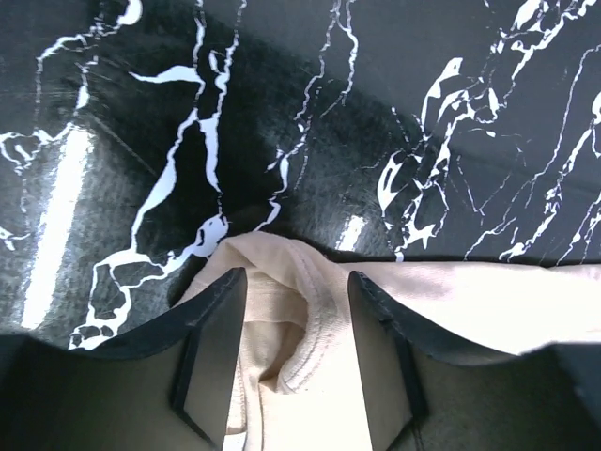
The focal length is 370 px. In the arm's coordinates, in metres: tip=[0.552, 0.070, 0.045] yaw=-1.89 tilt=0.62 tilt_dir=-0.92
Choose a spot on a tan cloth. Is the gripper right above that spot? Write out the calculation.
Tan cloth: pixel (295, 409)
Spot straight below the gripper: (297, 276)
Offset right in the picture ≈ 0.007 m
Offset up in the picture ≈ -0.096 m
Picture right, in the arm's axes = (cos(yaw), sin(yaw)) = (cos(-1.89), sin(-1.89)) = (-0.314, -0.949)
Picture up, in the arm's axes = (-sin(yaw), cos(yaw)) = (0.949, -0.314)
Move = offset right × picture right + offset up × picture up = 0.007 × (-0.314, -0.949) + (-0.096) × (0.949, -0.314) = (-0.093, 0.024) m
Goal = tip + move = (0.552, 0.070) + (-0.093, 0.024) = (0.459, 0.094) m
Length of the move = √((-0.093)² + 0.024²) = 0.096 m
Lined up (within 0.02 m)? 0.096 ≥ 0.02, so no
